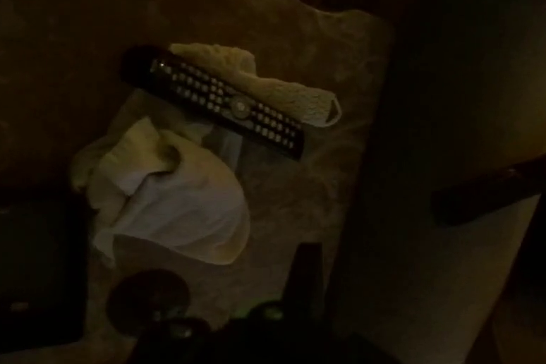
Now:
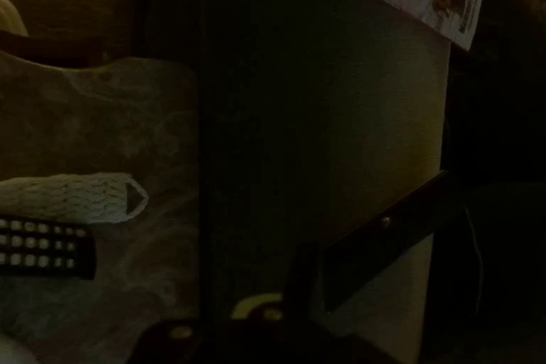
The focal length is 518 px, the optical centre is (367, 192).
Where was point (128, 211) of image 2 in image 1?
[327, 120]
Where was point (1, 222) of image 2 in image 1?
[260, 105]
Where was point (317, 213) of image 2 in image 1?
[462, 153]
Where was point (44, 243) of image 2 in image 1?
[280, 127]
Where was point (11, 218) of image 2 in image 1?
[265, 104]
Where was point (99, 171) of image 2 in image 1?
[317, 87]
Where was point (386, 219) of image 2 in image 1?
[511, 170]
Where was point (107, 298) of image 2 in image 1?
[296, 178]
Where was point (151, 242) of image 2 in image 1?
[333, 147]
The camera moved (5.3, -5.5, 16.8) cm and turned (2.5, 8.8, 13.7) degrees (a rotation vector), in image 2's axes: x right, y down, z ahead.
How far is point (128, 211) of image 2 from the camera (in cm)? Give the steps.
In image 1: (327, 120)
Lens distortion: small
Without the rotation = (327, 120) rotated by (-2.5, -8.8, -13.7) degrees = (233, 163)
Parallax in x = 233 - 128 = 105 px
Pixels from centre = 233 - 367 = -134 px
Depth = (focal length · move right - pixels from centre · move ahead) / parallax = (518 · 5.3 - (-134) · 16.8) / 105 = (2745.4 - (-2251.2)) / 105 = 4996.6 / 105 = 47.6 cm
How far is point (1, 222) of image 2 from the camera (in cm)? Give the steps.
In image 1: (260, 105)
Lens distortion: small
Without the rotation = (260, 105) rotated by (-2.5, -8.8, -13.7) degrees = (159, 163)
Parallax in x = 159 - 1 = 158 px
Pixels from centre = 159 - 367 = -208 px
Depth = (focal length · move right - pixels from centre · move ahead) / parallax = (518 · 5.3 - (-208) · 16.8) / 158 = (2745.4 - (-3494.4)) / 158 = 6239.8 / 158 = 39.5 cm
